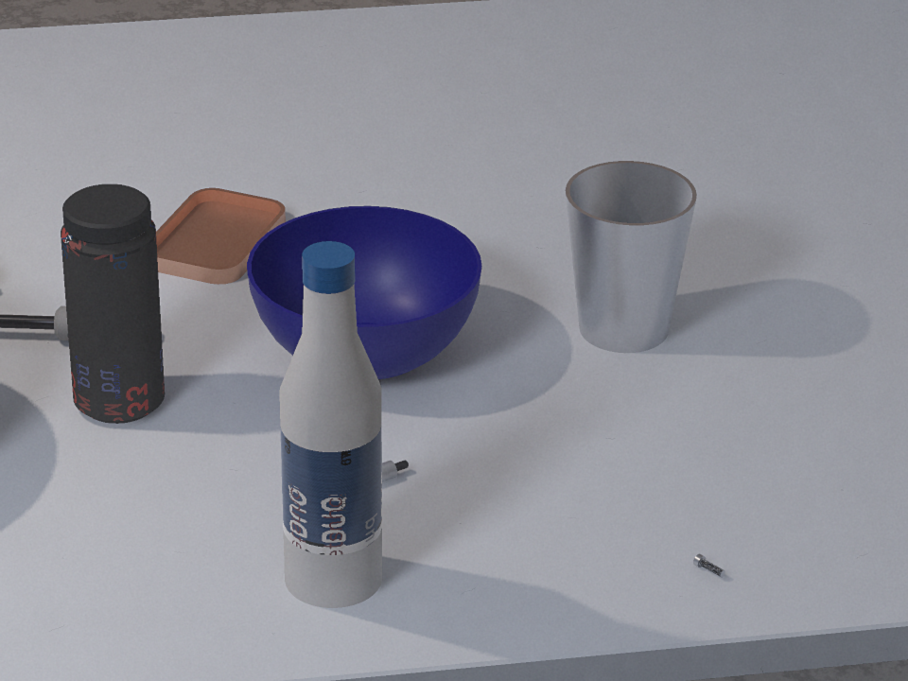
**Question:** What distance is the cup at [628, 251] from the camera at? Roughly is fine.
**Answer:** 1.9 metres

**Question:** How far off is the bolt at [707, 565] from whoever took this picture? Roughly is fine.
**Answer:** 1.7 metres

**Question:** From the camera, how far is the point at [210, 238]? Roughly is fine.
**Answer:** 2.0 metres

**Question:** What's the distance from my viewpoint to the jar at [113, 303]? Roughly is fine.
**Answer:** 1.8 metres

